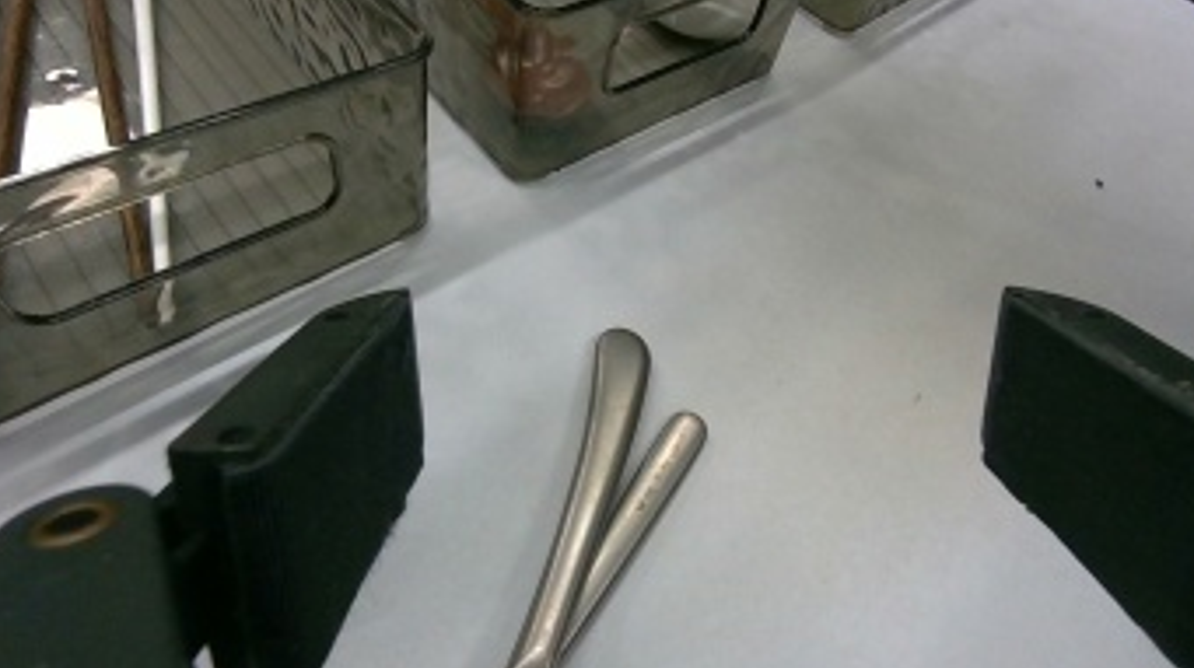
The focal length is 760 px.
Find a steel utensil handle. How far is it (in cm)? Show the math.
Position in the image: (663, 473)
Edge pixels: (561, 649), (694, 415)
Size in pixels = √((694 − 561)² + (649 − 415)²) = 269 px
Real size ≈ 7.9 cm
Distance from the camera = focal length × real size ÷ size in pixels = 760 × 7.9 ÷ 269 = 22.3 cm
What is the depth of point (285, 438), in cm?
6.5
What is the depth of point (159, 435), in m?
0.208
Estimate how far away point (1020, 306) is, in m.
0.090
